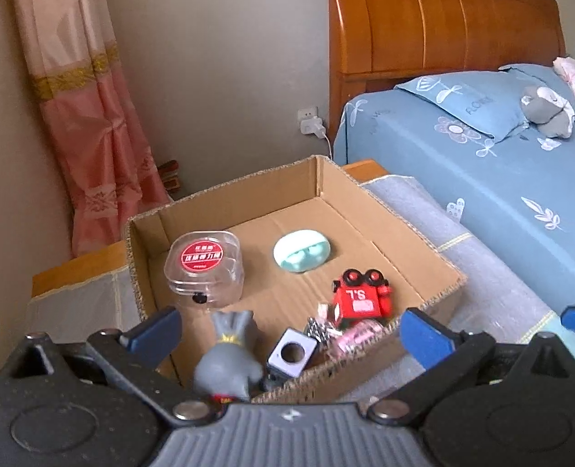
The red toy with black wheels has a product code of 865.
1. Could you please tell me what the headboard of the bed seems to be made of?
The headboard seems to be made of wood.
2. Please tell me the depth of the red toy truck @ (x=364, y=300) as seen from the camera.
The red toy truck @ (x=364, y=300) has a depth from the camera of 284 millimetres.
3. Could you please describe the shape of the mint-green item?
The mint-green item has a rounded, oval shape.
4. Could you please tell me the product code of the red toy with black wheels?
The product code of the red toy is 865.
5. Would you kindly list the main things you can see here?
Open box with small items, bed, pillow, curtain, wall socket, black gripper
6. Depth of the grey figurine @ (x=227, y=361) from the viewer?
From the viewpoint of this photo, the grey figurine @ (x=227, y=361) is 235 millimetres away.
